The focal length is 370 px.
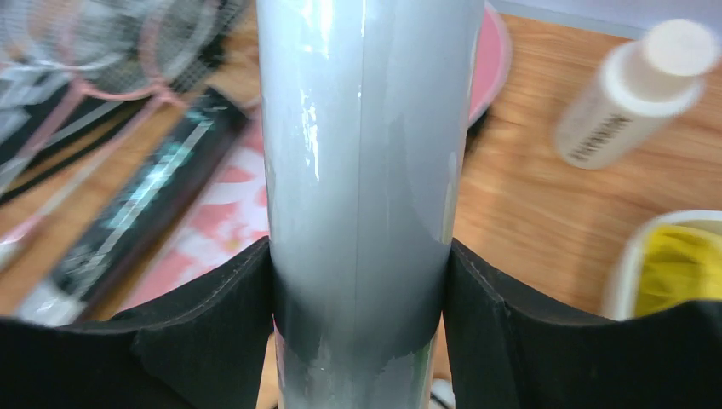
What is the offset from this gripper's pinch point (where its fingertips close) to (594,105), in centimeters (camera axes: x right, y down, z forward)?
(21.0, -10.2, 16.2)

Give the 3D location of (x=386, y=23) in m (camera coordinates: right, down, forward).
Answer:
(0.006, -0.039, 0.080)

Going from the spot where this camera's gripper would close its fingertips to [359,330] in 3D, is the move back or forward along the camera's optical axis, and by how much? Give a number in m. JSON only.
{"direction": "back", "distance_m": 0.041}

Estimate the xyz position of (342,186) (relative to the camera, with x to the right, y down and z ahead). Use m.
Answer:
(-0.004, -0.004, 0.094)

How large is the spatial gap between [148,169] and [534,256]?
1.371 ft

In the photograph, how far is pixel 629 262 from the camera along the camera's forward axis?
287mm

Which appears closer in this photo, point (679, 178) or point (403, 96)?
point (403, 96)

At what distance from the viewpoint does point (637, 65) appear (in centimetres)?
27.0

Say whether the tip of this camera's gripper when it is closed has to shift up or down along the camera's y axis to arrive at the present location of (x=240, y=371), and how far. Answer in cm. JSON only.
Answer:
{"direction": "down", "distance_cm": 2.9}

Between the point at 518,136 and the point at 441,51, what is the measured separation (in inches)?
14.42

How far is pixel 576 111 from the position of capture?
0.346 meters

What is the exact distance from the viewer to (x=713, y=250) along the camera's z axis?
0.263 meters

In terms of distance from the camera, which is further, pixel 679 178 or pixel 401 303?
pixel 679 178

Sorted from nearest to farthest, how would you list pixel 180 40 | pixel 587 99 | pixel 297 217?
pixel 297 217 < pixel 587 99 < pixel 180 40

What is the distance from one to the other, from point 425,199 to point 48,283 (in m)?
0.449

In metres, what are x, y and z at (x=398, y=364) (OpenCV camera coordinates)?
(0.013, 0.052, 0.117)

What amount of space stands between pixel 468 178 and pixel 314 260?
336 mm

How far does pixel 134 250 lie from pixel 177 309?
38.8cm

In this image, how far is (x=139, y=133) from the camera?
0.492m

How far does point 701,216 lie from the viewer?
0.284 metres

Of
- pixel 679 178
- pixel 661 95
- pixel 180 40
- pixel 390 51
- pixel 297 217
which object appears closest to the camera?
pixel 390 51

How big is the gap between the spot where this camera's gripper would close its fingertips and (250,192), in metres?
0.301

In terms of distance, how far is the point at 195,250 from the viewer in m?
0.411

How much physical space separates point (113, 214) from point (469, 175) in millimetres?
388

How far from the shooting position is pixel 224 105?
401 millimetres

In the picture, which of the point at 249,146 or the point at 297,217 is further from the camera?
the point at 249,146

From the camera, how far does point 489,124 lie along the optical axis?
16.50 inches
